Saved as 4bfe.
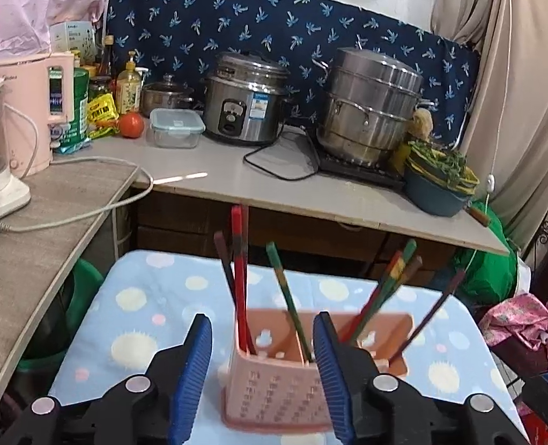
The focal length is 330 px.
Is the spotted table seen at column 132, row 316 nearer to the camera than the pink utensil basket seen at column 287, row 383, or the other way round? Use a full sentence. In the comparison between the pink utensil basket seen at column 287, row 383 and the spotted table seen at column 132, row 316, the closer to the camera is the pink utensil basket.
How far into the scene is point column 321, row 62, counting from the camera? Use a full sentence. In this image, the depth of point column 321, row 62 is roughly 1090 mm.
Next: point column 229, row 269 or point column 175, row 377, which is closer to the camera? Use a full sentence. Of point column 229, row 269 and point column 175, row 377, the shallower in depth is point column 175, row 377.
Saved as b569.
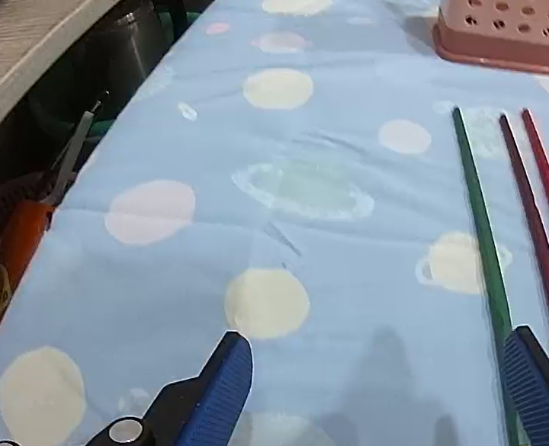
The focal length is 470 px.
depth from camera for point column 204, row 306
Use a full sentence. The camera sees point column 204, row 306 at a depth of 196 mm.
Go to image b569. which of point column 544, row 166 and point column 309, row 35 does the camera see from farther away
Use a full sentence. Between point column 544, row 166 and point column 309, row 35, the object deeper in the scene is point column 309, row 35.
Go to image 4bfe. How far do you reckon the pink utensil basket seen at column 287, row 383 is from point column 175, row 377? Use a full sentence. The distance separating the pink utensil basket seen at column 287, row 383 and point column 175, row 377 is roughly 215 mm.
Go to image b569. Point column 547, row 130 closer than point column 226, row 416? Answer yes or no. no
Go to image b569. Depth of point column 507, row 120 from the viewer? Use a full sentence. Relative to the camera, point column 507, row 120 sits at a depth of 250 mm.
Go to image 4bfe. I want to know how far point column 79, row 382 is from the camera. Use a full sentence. From where the picture was taken, point column 79, row 382 is about 308 mm away.
